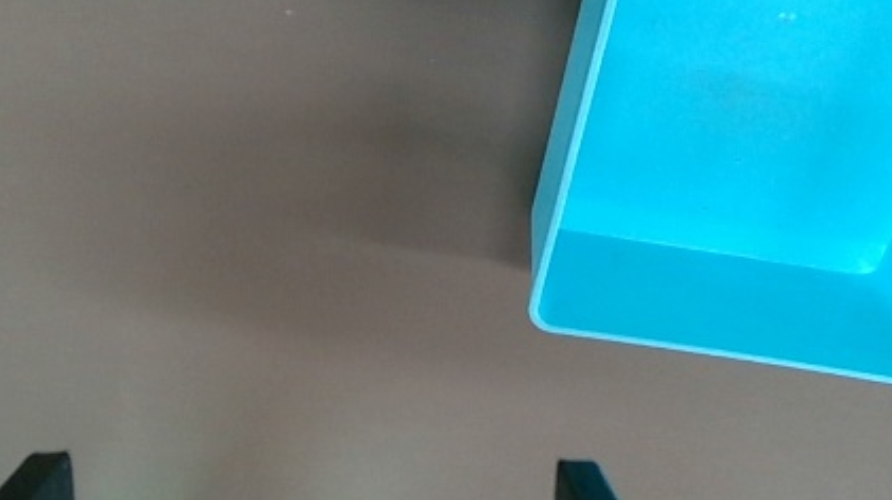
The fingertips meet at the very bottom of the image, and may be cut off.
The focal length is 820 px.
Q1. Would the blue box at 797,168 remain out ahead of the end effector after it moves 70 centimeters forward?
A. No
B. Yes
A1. A.

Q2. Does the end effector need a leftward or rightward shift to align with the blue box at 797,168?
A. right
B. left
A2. A.

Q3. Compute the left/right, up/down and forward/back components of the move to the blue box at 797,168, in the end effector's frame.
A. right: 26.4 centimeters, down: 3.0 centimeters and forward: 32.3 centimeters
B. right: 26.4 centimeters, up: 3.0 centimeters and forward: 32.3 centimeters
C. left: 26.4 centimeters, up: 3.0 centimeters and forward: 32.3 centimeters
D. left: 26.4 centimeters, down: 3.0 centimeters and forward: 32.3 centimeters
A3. B.

